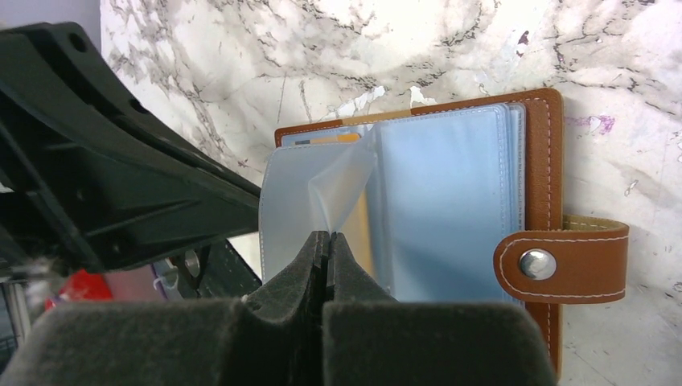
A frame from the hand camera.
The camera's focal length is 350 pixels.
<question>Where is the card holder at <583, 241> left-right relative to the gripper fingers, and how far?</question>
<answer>About 7.2 centimetres right.</answer>
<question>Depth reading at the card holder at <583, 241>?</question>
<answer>About 9.6 centimetres.</answer>
